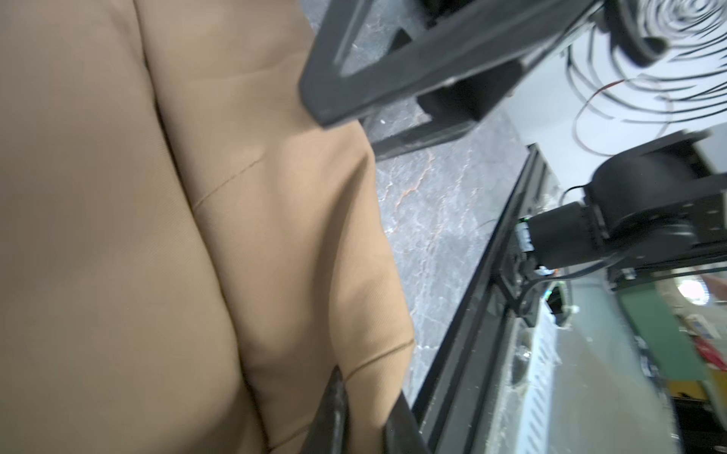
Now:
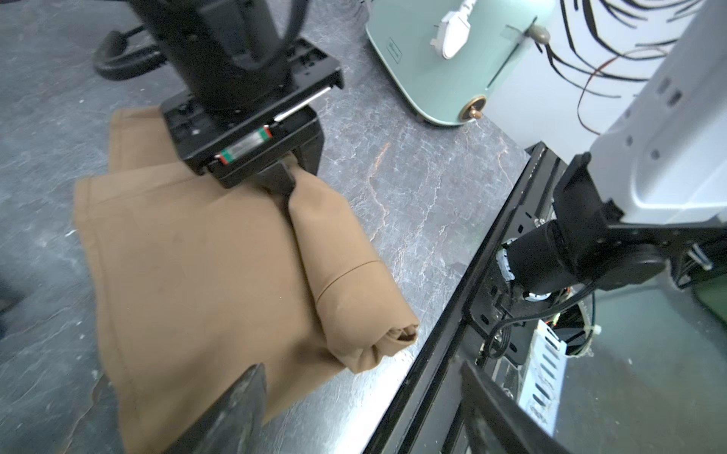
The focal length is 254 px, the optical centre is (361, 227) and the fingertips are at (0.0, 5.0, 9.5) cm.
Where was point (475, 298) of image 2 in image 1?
[502, 260]
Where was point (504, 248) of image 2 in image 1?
[523, 222]
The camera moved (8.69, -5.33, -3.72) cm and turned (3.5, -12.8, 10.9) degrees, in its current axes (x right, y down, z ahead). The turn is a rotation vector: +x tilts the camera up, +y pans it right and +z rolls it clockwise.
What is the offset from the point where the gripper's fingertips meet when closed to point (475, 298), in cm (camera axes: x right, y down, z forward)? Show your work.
Match in image 1: (502, 260)
Lens distortion: small
With the camera's turn undone = (502, 260) rotated by (-3.5, 12.8, -10.9) degrees = (596, 245)
Shift in x = 596 - 475 = 121 px
Pixels from centre = 596 - 361 = 235 px
Depth = (focal length × move right - pixels from centre × move ahead) / shift = (254 × 8.69 - 235 × (-3.72)) / 121 = (2207.26 - (-874.2)) / 121 = 3081.46 / 121 = 25.5 cm
Right of the camera ≈ 11.4 cm
Down from the camera ≈ 6.7 cm
Offset = (right, down, depth) - fingertips = (11.4, 6.7, 25.5) - (0.0, 5.0, 9.5) = (11.4, 1.7, 16.0) cm
Would closing now pinch that exact spot? no
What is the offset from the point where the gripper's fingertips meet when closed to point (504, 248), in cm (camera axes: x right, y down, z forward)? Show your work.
Match in image 1: (523, 222)
Lens distortion: small
With the camera's turn undone = (523, 222) rotated by (-3.5, 12.8, -10.9) degrees = (613, 195)
Shift in x = 613 - 504 = 109 px
Pixels from centre = 613 - 361 = 252 px
Depth = (focal length × move right - pixels from centre × move ahead) / shift = (254 × 8.69 - 252 × (-3.72)) / 109 = (2207.26 - (-937.44)) / 109 = 3144.7 / 109 = 28.9 cm
Right of the camera ≈ 16.3 cm
Down from the camera ≈ 2.2 cm
Offset = (right, down, depth) - fingertips = (16.3, 2.2, 28.9) - (0.0, 5.0, 9.5) = (16.3, -2.8, 19.4) cm
Would closing now pinch that exact spot? no
